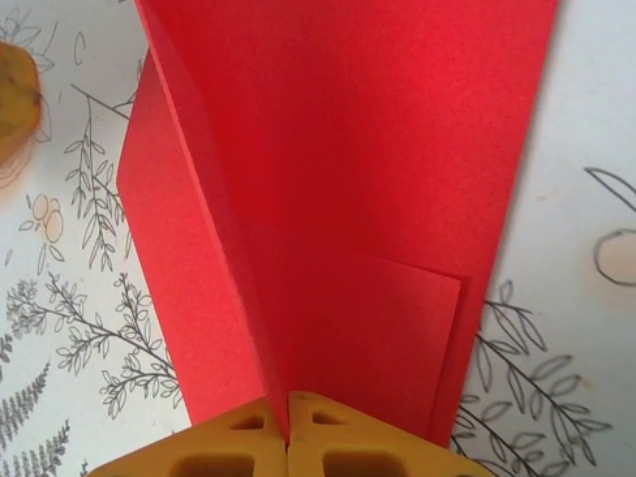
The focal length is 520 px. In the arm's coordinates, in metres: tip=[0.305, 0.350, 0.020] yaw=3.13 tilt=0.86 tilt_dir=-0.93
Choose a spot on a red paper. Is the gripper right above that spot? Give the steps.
Red paper: at (352, 64)
Spot straight below the gripper: (303, 417)
Offset right in the image: about 0.015 m
Offset up in the image: about 0.067 m
Image right, in the arm's axes = (cos(yaw), sin(yaw)) = (cos(3.13), sin(3.13)) = (-1.000, 0.012)
Image up, in the arm's axes = (-sin(yaw), cos(yaw)) = (-0.012, -1.000)
Move = offset right * image right + offset up * image up = 0.015 * (-1.000, 0.012) + 0.067 * (-0.012, -1.000) = (-0.016, -0.067) m
Target = tip + move = (0.305, 0.350) + (-0.016, -0.067) = (0.289, 0.283) m
Distance to move = sqrt((-0.016)^2 + (-0.067)^2) = 0.069 m
Lined up (within 0.02 m)? 0.069 >= 0.02, so no
